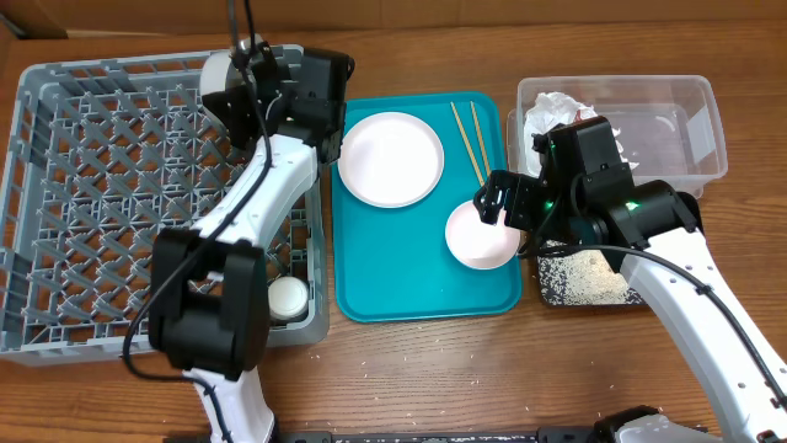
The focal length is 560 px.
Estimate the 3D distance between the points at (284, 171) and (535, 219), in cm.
29.8
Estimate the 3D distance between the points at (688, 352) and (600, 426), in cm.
28.3
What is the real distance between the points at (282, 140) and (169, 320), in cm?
22.6
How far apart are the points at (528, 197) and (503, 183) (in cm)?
3.4
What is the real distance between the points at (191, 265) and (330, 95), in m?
0.28
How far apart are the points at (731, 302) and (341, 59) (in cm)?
48.2
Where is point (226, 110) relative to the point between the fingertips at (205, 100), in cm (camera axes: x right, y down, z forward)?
2.9, 1.4, -0.1
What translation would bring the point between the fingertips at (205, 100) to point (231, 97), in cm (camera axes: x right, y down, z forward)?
5.0, 0.7, -4.9
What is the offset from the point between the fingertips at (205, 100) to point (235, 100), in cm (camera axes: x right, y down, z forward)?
5.6, 1.2, -5.3
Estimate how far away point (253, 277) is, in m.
0.47
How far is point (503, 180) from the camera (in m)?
0.68
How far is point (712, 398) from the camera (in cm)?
45.1
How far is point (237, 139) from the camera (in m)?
0.73
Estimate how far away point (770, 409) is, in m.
0.41
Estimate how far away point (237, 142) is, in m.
0.73
